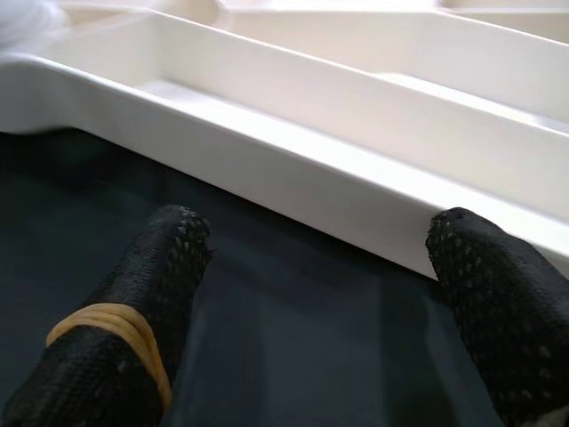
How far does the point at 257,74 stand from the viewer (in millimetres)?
178

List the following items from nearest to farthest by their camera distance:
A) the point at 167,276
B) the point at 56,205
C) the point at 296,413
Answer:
the point at 167,276 < the point at 296,413 < the point at 56,205

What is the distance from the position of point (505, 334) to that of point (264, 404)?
0.067m

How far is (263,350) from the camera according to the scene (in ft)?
0.367

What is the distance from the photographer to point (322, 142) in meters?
0.175

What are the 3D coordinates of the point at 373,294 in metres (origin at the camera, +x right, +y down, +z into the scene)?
(0.030, 0.031, 0.128)

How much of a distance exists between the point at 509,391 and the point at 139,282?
6.9cm

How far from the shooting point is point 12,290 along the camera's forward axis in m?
0.117

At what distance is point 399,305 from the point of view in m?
0.126

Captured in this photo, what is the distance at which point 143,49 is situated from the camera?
191mm

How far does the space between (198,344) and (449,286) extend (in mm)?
75

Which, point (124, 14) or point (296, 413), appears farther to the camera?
point (124, 14)

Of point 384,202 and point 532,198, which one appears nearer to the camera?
point 384,202

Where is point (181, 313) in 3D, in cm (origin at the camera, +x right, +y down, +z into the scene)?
(-2.1, 2.1, 7.2)

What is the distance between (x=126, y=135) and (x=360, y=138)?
102 millimetres

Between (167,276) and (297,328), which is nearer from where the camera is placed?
(167,276)

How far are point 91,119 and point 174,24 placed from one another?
0.078m

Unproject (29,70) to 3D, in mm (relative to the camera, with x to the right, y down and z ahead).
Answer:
(-93, -48, 129)

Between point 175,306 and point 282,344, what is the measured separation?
0.178 feet

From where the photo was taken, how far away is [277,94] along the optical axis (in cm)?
18.0

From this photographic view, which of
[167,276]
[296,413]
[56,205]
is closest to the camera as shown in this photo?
[167,276]

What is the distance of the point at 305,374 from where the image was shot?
0.108m

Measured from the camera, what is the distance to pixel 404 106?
15.7 cm
